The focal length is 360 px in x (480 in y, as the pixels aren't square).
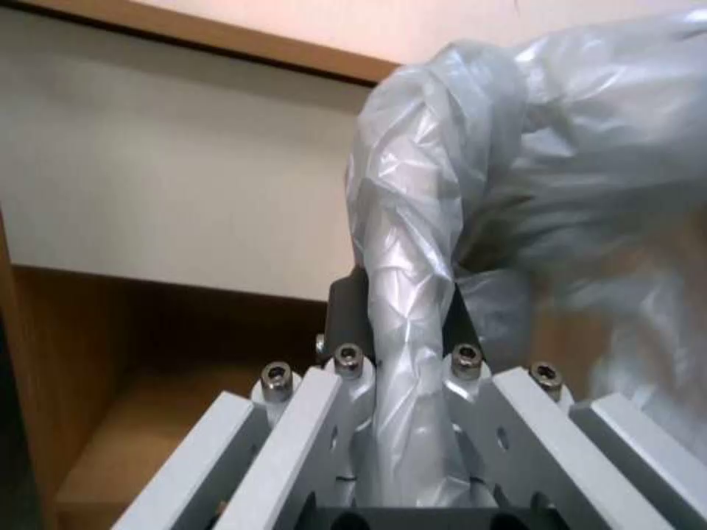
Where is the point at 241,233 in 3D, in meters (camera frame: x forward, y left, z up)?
(0.295, 0.093, 0.018)

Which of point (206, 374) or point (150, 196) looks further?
point (206, 374)

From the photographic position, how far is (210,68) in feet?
0.84

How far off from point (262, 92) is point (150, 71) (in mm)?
77

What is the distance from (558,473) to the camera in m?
0.07

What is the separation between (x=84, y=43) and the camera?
24.3cm

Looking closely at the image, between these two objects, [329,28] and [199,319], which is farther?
[199,319]

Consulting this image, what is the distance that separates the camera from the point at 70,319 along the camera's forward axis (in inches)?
14.45

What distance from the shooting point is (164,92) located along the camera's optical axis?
0.845ft

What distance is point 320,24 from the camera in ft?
0.81

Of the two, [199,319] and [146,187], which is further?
[199,319]

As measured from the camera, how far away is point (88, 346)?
40.6 centimetres

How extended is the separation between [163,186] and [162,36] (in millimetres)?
82

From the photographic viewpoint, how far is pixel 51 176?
0.874 ft

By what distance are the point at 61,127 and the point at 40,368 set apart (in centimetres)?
18.4

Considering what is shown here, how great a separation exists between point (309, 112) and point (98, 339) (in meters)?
0.35

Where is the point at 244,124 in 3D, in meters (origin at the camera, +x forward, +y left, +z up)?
(0.270, 0.082, 0.078)
